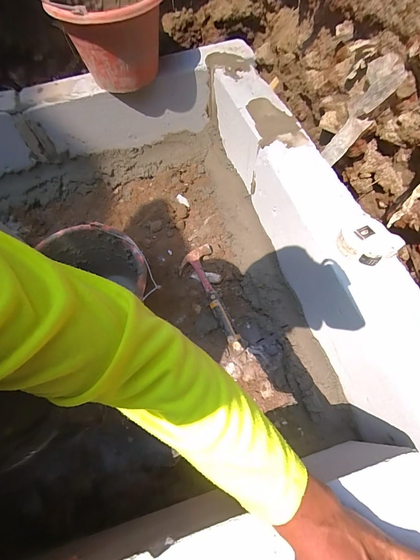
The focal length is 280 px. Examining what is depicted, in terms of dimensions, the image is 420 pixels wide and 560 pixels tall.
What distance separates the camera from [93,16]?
51.3cm

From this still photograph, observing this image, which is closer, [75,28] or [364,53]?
[364,53]

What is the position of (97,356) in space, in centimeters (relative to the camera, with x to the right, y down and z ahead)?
(-7.4, 5.0, 18.1)

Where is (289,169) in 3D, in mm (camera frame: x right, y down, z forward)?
(148, -205, 517)

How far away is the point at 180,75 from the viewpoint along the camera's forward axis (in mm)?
723

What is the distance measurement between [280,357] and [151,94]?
2.360 feet

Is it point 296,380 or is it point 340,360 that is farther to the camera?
point 296,380

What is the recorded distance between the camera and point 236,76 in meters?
0.693

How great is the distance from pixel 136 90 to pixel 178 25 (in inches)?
12.29

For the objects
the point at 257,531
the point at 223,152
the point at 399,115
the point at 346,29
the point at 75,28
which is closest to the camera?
the point at 257,531

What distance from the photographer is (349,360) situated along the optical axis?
0.453 meters

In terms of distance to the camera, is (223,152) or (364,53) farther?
(223,152)

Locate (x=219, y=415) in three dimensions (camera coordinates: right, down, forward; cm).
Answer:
(0.8, 11.4, 23.4)

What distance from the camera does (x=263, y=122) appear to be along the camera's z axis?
590 mm

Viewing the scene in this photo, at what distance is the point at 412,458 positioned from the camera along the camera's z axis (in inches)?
12.16

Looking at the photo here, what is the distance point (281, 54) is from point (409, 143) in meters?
0.446

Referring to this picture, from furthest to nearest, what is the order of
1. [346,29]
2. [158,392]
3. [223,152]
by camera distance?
[223,152] > [346,29] > [158,392]

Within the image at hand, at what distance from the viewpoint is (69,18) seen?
53.6cm

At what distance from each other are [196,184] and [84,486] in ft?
2.492

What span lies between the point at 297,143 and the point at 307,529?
0.581 metres

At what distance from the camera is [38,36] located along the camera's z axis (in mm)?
722

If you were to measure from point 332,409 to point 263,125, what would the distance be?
57.3 cm

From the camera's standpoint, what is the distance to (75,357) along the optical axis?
0.563ft
